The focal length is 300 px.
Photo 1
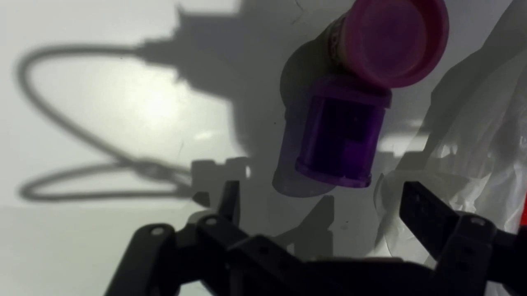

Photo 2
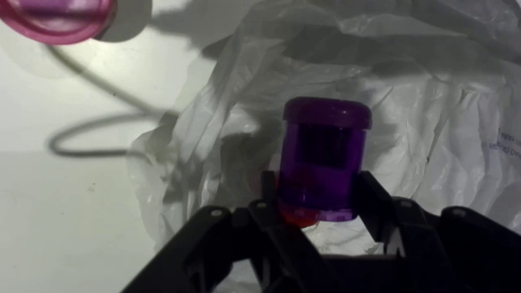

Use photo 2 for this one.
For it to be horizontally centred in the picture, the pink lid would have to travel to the right.
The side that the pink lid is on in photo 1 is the right.
